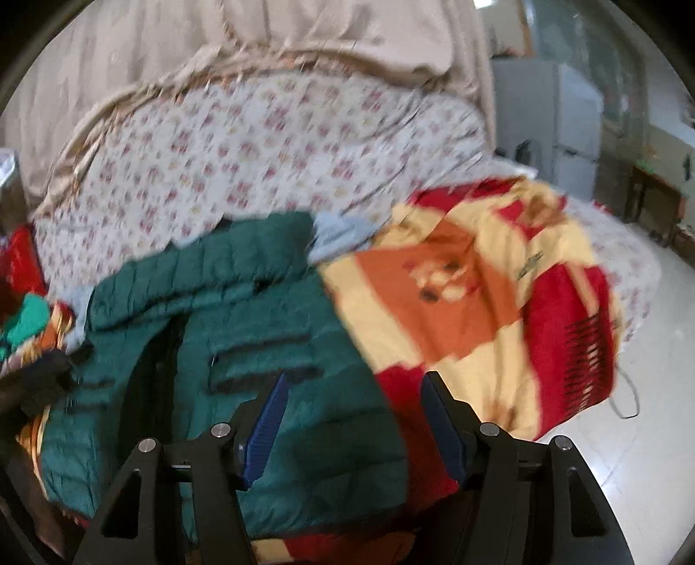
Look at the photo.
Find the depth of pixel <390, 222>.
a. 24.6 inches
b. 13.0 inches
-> a
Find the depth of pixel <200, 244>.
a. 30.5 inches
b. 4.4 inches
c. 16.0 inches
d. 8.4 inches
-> c
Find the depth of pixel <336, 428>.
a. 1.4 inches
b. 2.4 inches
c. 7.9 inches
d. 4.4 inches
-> c
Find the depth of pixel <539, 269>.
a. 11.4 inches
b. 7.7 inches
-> a
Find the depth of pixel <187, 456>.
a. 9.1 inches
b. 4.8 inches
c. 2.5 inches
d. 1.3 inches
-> c
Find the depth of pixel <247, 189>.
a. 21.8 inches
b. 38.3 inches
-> a
